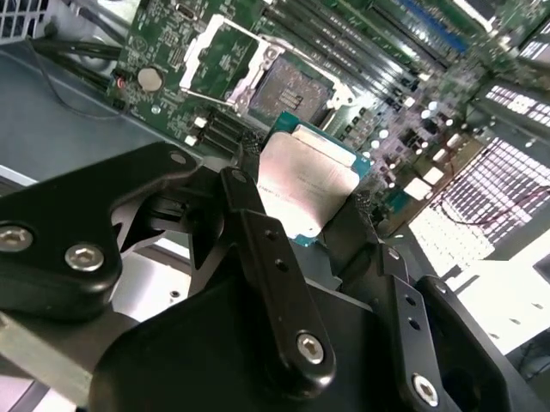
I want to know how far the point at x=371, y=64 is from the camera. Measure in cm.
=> 29.4 cm
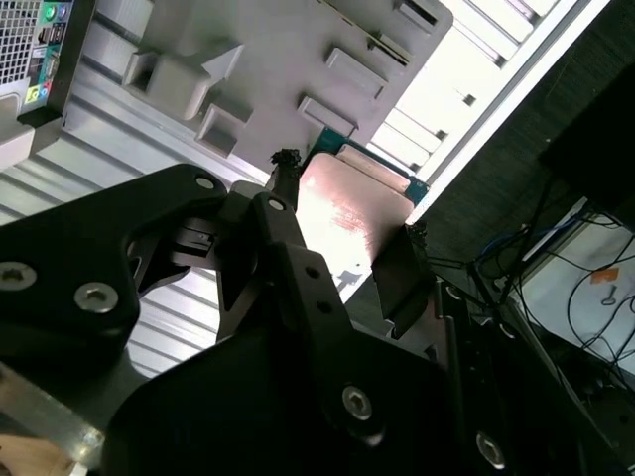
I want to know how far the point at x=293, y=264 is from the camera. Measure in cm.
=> 8.5 cm
